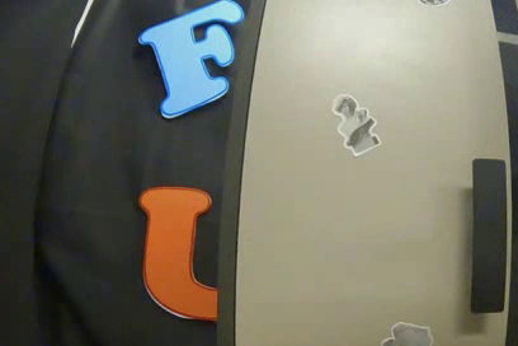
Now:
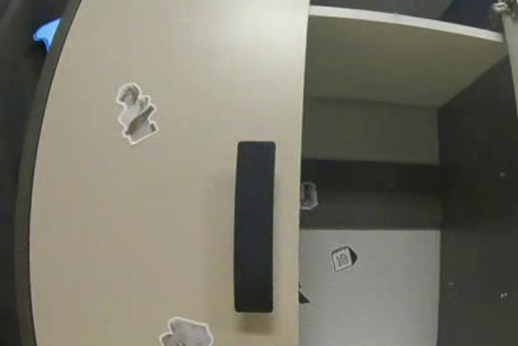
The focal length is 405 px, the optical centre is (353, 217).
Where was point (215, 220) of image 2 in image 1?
[441, 230]
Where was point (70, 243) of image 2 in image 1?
[287, 252]
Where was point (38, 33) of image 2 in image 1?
[143, 37]
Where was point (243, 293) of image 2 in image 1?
[479, 296]
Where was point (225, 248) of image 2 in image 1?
[450, 256]
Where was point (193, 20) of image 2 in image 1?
[395, 37]
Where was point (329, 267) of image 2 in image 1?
hidden
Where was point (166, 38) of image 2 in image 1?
[373, 53]
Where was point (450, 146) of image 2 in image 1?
out of view
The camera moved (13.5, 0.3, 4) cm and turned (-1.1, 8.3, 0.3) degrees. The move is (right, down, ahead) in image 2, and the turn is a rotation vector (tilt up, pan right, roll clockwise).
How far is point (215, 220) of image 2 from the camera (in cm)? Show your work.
Match in image 1: (441, 230)
Lens distortion: too large to triangulate
Depth ≈ 31.0 cm
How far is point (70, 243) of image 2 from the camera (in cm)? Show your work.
Match in image 1: (287, 252)
Lens distortion: too large to triangulate
Depth ≈ 27.9 cm
